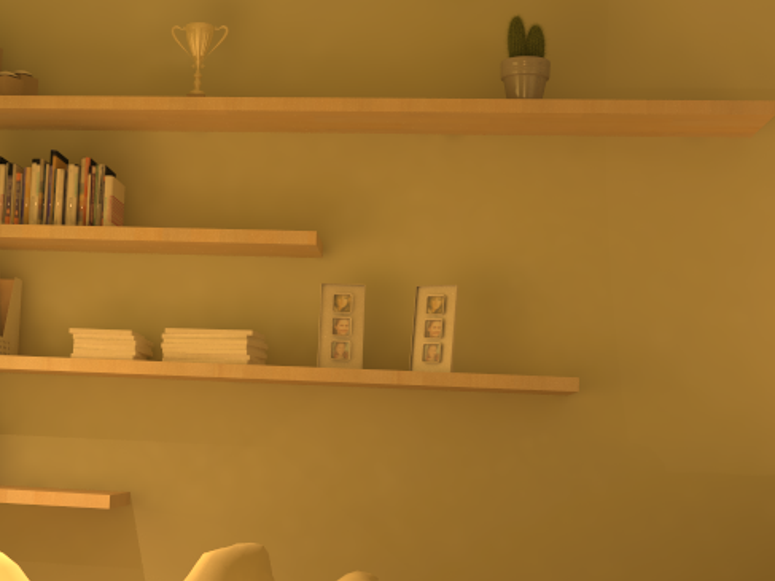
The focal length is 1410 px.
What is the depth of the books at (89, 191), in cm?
443.1
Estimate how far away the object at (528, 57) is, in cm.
422.0
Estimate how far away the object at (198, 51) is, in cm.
442.4
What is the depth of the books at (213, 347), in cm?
430.3
